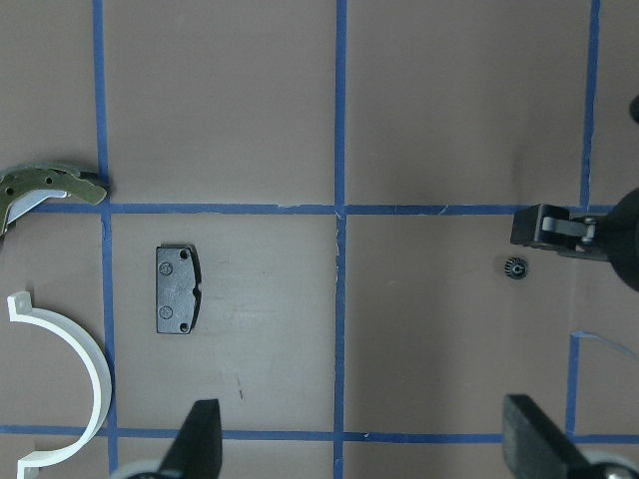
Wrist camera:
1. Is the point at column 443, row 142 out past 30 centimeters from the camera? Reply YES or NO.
YES
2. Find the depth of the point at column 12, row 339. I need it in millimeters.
Looks like 486 millimeters.
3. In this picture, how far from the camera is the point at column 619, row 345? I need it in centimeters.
47.3 centimeters or so.
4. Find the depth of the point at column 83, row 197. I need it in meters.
Estimated at 0.452 meters.
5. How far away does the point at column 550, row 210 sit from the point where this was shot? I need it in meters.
Depth: 0.355 meters.
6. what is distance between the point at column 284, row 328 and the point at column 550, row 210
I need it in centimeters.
~27.3 centimeters
